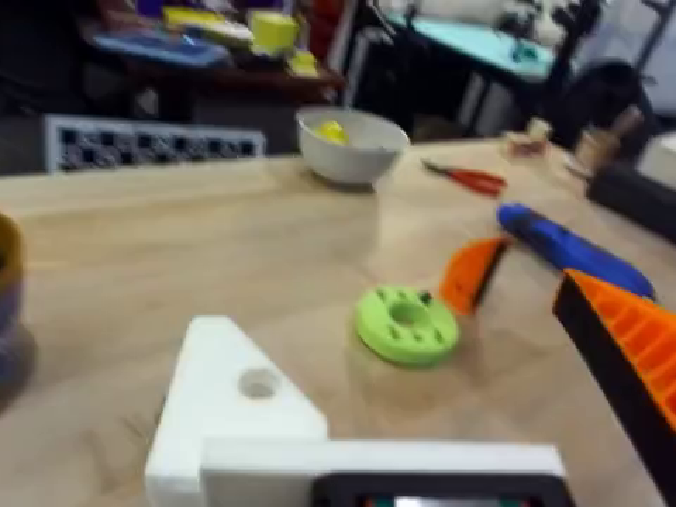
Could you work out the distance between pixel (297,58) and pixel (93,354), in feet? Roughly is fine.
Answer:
approximately 5ft
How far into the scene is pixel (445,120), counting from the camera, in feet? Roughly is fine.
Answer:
approximately 10ft
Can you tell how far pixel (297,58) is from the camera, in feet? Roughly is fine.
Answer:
approximately 6ft
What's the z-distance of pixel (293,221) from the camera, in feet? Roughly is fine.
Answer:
approximately 2ft
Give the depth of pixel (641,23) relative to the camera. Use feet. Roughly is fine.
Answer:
approximately 5ft
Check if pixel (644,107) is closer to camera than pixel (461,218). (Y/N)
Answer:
N
